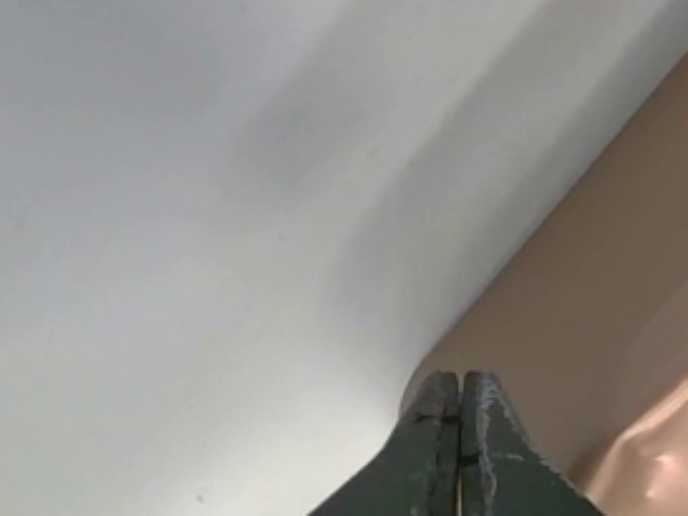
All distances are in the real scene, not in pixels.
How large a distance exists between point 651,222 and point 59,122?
0.340 feet

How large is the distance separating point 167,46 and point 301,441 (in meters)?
0.083

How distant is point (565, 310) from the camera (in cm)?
17.2

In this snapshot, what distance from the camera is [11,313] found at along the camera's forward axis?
18.3cm

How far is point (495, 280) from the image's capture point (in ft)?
0.670

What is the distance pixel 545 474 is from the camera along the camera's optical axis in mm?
99

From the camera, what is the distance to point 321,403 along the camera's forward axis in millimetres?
204

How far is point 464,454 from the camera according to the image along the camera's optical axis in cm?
10.7

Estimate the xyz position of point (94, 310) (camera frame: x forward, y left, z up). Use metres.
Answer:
(0.187, 0.045, -0.010)

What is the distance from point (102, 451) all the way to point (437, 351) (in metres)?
0.069

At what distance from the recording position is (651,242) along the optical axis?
164 millimetres

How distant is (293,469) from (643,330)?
8.8 cm

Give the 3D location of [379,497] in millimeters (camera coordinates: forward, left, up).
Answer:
(95, -4, -23)

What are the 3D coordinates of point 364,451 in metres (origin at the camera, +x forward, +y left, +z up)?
(0.211, -0.005, -0.041)

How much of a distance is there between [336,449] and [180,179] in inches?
2.60

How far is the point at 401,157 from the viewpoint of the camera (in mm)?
192

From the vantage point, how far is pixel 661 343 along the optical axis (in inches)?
5.73

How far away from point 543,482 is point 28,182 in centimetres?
11.4
